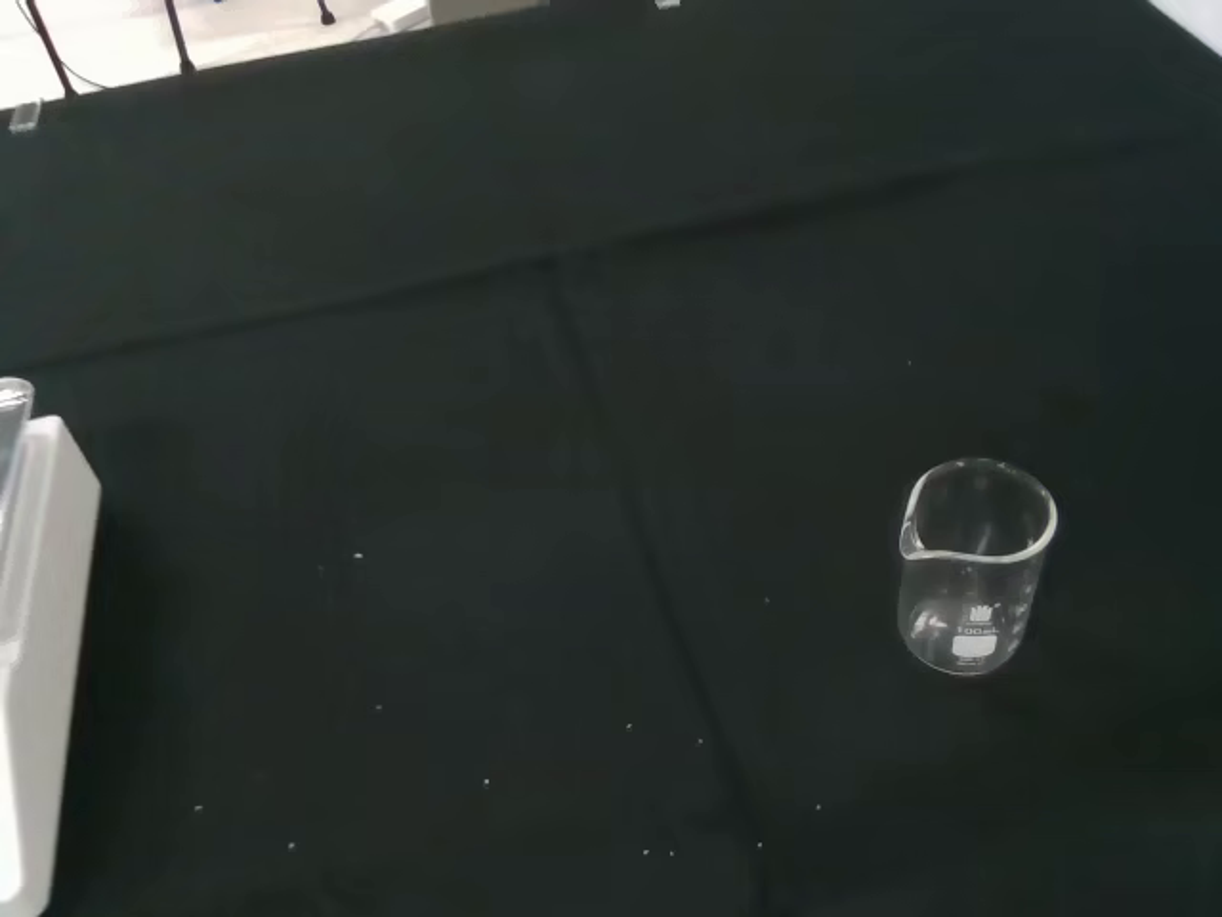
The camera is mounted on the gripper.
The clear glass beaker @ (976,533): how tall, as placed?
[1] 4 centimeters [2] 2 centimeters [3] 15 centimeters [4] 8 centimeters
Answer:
4
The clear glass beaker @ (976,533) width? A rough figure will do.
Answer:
5 centimeters
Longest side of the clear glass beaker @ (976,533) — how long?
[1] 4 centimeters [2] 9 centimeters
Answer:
2
